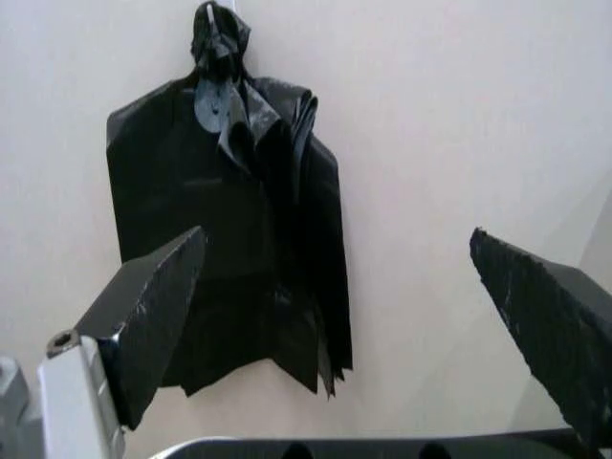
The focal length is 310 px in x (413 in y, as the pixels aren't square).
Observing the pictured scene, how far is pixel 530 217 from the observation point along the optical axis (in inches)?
18.20

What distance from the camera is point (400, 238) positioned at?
0.483 metres

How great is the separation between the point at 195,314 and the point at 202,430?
0.752ft

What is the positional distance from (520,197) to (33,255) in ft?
2.610

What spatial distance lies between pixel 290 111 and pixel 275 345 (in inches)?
11.49

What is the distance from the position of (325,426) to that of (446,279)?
0.966 feet

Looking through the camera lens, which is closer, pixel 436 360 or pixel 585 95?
pixel 585 95

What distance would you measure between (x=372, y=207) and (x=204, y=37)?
0.294 metres

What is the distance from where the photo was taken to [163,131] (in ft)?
1.342

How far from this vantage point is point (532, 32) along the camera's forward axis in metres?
0.410

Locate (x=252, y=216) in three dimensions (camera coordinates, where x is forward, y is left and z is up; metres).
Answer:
(0.456, 0.072, 0.017)

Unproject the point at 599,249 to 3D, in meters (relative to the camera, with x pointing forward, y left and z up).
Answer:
(0.465, -0.450, -0.019)

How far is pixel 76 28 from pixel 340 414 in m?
0.628

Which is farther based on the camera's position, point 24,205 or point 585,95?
point 24,205

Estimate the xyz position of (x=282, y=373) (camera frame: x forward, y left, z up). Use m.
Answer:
(0.556, 0.035, -0.190)

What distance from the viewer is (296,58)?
1.434ft

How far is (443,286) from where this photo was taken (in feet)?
1.621

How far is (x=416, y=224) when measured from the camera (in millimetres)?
476

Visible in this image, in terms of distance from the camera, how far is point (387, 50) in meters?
0.427

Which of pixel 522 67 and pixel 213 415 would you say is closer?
pixel 522 67

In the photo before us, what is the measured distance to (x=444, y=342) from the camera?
515 mm
